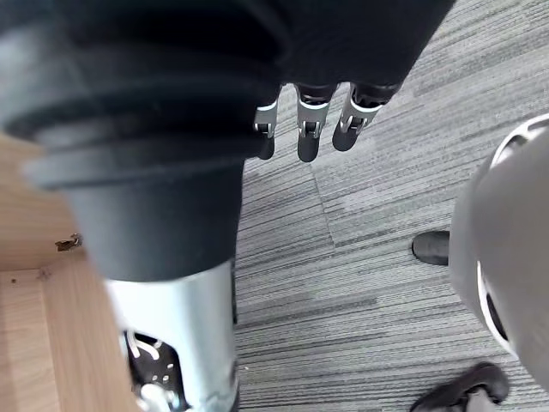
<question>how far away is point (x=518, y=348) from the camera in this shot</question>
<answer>Approx. 15.8 centimeters.</answer>
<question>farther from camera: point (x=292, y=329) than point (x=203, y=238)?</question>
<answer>Yes.</answer>
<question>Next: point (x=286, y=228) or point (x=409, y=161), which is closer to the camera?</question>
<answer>Point (x=409, y=161).</answer>
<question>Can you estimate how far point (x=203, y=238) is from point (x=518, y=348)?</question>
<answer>Approx. 21.7 centimeters.</answer>
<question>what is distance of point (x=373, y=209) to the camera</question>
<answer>Approx. 55.4 centimeters.</answer>
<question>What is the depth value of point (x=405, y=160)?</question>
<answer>Approx. 53.4 centimeters.</answer>
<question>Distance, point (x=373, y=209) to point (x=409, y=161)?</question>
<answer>Approx. 11.9 centimeters.</answer>
